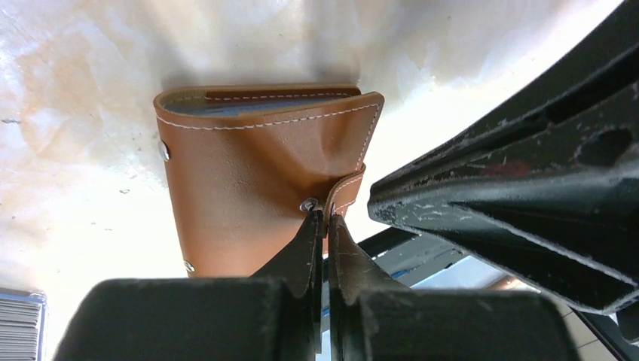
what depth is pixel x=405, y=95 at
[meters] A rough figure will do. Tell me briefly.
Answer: The range from the camera to pixel x=405, y=95 is 0.14 m.
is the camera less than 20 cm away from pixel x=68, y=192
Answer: Yes.
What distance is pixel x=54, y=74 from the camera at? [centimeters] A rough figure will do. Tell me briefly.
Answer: In camera coordinates, pixel x=54, y=74 has a depth of 8 cm.
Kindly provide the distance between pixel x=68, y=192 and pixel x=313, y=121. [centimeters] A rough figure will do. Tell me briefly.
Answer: A string stretched from pixel x=68, y=192 to pixel x=313, y=121 would measure 9 cm.
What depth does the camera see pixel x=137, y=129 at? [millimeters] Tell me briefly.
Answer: The camera is separated from pixel x=137, y=129 by 104 mm.
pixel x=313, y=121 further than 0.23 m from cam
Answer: No.
